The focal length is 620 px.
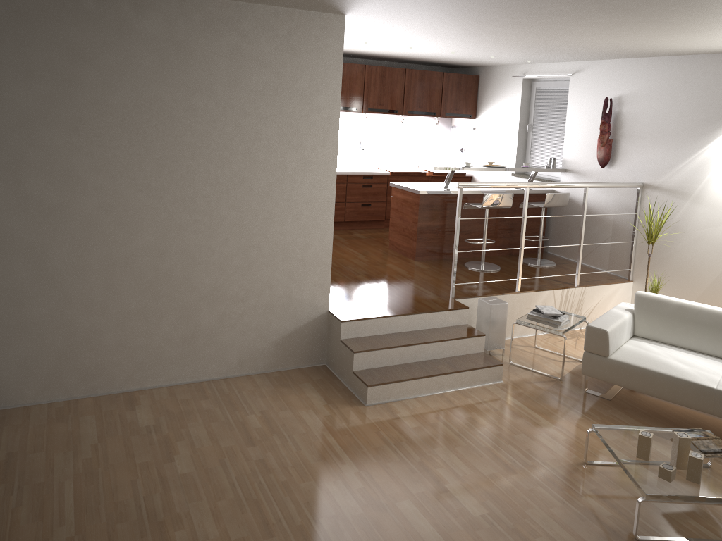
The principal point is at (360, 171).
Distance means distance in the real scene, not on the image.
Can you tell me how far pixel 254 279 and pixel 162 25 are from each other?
1.96 metres

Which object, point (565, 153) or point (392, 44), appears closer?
point (392, 44)

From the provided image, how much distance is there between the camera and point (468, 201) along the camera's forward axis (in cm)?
706

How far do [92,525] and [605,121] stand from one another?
5.92 metres

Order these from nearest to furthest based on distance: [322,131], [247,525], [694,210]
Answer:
1. [247,525]
2. [322,131]
3. [694,210]

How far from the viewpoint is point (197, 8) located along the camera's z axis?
4278 mm

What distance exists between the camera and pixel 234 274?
4619 millimetres

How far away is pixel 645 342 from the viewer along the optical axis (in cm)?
486

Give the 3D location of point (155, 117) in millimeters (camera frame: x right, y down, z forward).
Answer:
(-1413, -375, 4243)

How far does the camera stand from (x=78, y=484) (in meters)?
3.31

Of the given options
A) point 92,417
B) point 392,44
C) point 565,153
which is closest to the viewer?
point 92,417

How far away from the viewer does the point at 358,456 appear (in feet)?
12.2

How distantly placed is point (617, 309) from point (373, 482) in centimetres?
265

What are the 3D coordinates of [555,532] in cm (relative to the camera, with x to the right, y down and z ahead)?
(100, 184, 315)

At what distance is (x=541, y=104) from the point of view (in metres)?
8.01

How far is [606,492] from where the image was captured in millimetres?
3520

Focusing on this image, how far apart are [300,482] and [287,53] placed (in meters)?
2.87

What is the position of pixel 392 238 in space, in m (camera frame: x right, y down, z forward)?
(0.37, 0.79, 7.31)

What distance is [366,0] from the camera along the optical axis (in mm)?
4042

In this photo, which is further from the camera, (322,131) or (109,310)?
(322,131)

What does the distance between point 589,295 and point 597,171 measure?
4.89 feet

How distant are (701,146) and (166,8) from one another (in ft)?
16.2

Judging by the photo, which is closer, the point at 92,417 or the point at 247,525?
the point at 247,525
